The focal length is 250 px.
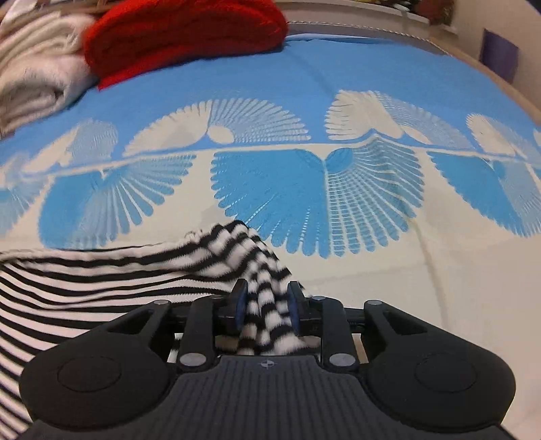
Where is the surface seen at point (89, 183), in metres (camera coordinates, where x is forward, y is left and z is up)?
(0.294, 0.259, 0.064)

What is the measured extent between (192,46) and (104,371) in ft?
2.354

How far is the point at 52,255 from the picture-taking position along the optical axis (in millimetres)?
172

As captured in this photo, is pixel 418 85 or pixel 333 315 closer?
pixel 333 315

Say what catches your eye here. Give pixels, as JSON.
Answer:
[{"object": "white blanket", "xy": [34, 74]}]

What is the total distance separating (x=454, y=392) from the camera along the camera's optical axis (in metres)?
0.037

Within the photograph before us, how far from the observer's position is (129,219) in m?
0.250

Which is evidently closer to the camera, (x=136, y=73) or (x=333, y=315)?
(x=333, y=315)

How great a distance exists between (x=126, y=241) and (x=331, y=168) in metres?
0.234

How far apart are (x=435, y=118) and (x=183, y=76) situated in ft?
1.776

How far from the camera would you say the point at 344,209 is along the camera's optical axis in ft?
0.782

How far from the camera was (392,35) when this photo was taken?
765 mm

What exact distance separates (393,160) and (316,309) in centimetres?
25.3

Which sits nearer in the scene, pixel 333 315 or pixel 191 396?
pixel 191 396

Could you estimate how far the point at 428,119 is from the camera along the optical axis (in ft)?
1.120

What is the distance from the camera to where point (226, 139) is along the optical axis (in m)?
0.321

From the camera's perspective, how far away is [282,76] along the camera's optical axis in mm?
444

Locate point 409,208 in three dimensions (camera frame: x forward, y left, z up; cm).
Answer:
(23.4, -14.5, 2.0)
